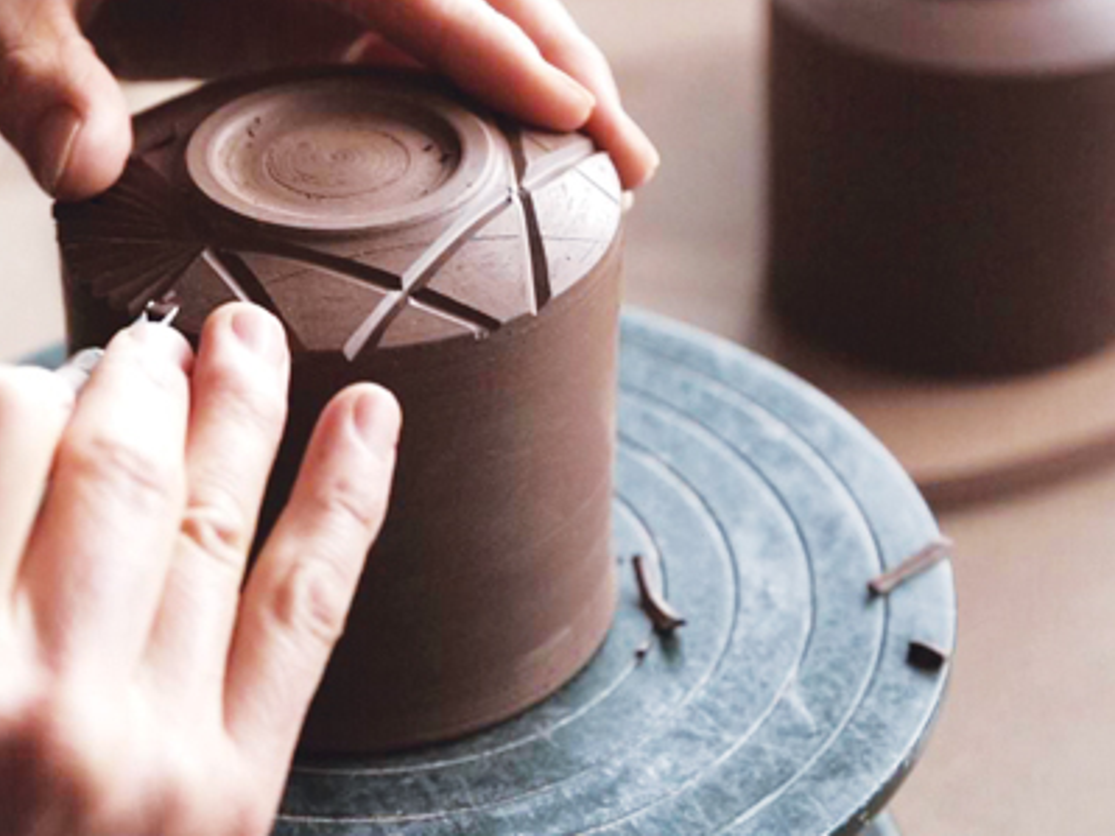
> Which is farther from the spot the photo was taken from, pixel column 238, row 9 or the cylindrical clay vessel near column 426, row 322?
pixel column 238, row 9
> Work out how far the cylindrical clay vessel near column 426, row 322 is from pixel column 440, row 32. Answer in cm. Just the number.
7.3
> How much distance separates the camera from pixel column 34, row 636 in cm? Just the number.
39.4
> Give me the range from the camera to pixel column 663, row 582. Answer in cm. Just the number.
52.6
